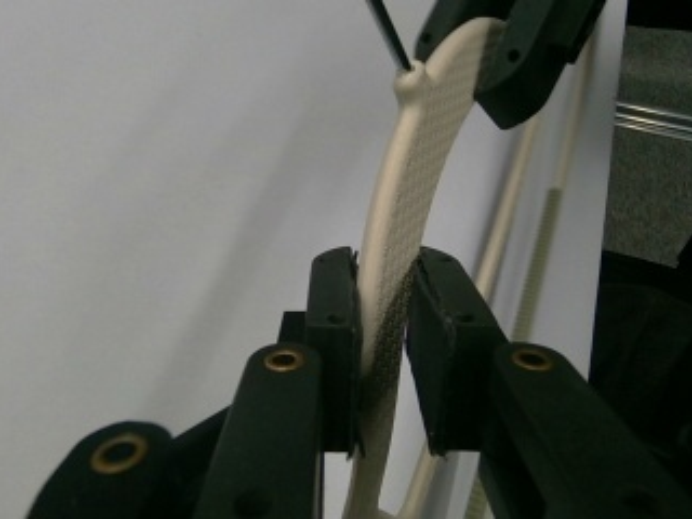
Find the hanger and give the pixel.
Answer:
(405, 195)

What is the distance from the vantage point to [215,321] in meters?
0.214

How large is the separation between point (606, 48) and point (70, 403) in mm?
360

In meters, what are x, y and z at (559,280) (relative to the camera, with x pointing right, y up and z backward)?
(0.098, -0.009, -0.219)

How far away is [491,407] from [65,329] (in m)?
0.206

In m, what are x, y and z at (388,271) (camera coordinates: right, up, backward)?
(0.008, -0.002, -0.092)

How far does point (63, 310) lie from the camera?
218 mm

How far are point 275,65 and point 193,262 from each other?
0.499ft

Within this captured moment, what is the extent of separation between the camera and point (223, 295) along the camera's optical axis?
0.220 meters

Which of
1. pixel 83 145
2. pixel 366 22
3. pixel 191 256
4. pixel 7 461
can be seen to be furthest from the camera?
pixel 366 22

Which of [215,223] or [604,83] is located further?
[604,83]

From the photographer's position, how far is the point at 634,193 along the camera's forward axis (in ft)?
3.374

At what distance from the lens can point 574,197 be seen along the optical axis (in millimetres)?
242

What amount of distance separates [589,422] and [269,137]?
0.800ft

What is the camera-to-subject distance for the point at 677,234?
3.196ft

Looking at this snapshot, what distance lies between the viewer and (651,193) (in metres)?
1.027

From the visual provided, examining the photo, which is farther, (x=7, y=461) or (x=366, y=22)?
(x=366, y=22)

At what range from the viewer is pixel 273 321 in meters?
0.213
